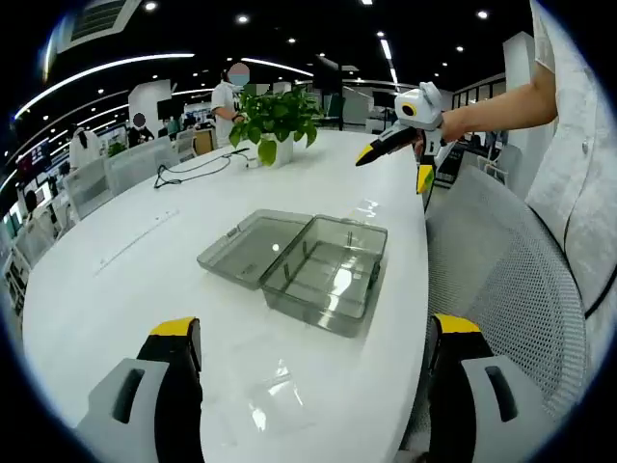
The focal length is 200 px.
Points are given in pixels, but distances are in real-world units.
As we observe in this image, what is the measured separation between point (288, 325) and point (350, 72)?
607.5 cm

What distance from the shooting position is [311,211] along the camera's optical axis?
0.422 metres

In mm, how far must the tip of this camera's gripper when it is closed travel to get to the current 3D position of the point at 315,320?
99

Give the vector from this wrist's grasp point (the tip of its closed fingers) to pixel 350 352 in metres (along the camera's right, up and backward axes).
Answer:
(0.035, -0.067, -0.063)

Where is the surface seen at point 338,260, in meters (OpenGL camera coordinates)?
(0.038, -0.045, -0.296)

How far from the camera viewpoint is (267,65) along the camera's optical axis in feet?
12.683

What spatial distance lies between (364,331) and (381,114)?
19.740 ft

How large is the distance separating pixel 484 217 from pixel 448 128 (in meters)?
0.183

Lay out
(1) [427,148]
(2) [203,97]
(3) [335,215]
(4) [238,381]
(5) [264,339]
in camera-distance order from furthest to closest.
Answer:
1. (2) [203,97]
2. (3) [335,215]
3. (1) [427,148]
4. (5) [264,339]
5. (4) [238,381]

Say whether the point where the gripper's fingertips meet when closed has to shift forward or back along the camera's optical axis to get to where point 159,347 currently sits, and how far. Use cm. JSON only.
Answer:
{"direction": "back", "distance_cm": 6.2}

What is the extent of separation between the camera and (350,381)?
0.497 ft

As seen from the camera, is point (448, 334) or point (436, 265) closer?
point (448, 334)

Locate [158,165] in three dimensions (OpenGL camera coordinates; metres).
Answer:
(-0.869, 0.365, -0.856)

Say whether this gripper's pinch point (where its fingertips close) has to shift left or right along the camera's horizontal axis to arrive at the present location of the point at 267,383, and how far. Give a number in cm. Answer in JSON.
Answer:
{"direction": "left", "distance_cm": 4.7}

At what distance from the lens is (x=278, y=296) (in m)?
0.197

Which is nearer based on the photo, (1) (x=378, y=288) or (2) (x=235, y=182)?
(1) (x=378, y=288)

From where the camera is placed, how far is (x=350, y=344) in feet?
0.610

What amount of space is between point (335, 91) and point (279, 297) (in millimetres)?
2048

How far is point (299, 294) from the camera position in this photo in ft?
0.800

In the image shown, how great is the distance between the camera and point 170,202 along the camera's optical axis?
497 millimetres

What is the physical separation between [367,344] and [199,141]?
463.0 centimetres

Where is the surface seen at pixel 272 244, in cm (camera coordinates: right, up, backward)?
(-5.9, -2.1, -29.2)

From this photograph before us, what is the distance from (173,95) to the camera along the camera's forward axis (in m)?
3.293

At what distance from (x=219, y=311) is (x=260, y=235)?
0.136m

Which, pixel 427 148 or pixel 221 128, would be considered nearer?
pixel 427 148

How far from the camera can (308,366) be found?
0.549 ft

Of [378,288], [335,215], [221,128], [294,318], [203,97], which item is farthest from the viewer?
[203,97]
